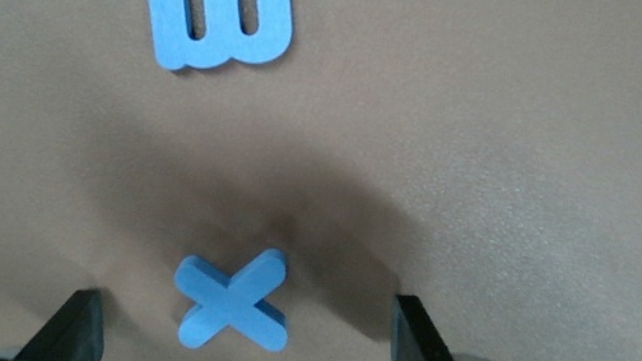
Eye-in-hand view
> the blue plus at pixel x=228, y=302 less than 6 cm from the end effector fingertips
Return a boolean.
True
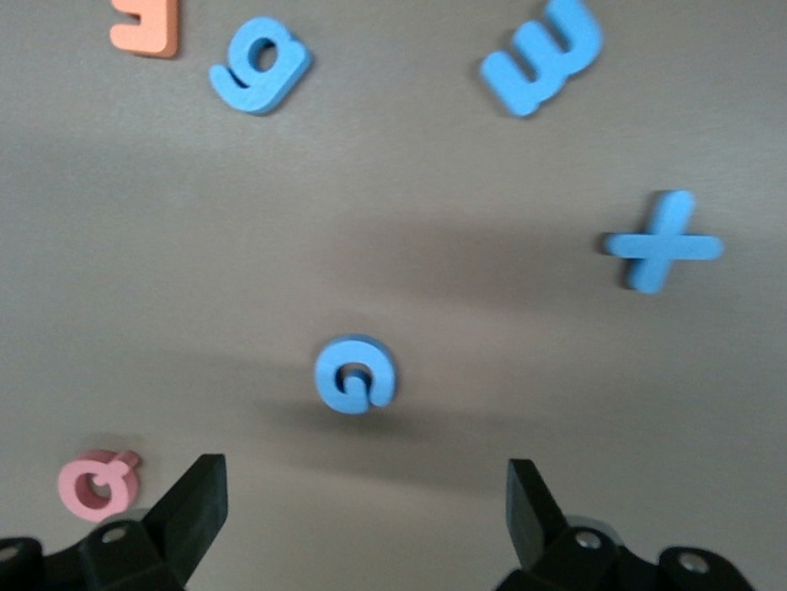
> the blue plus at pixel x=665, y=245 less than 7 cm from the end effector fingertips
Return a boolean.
False
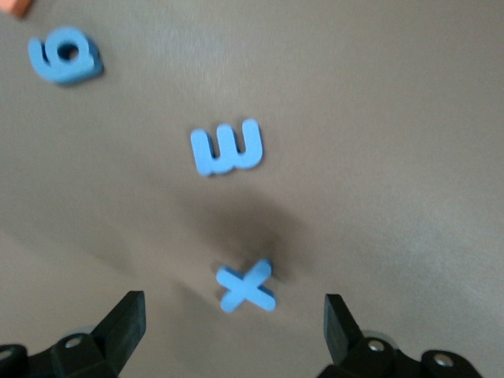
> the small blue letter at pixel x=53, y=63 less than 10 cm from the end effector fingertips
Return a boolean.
False
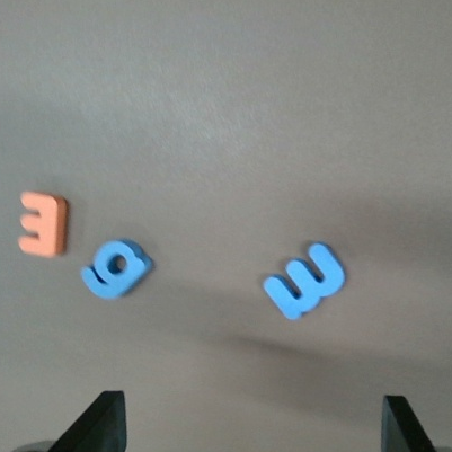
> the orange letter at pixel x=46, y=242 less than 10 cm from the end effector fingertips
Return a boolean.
False
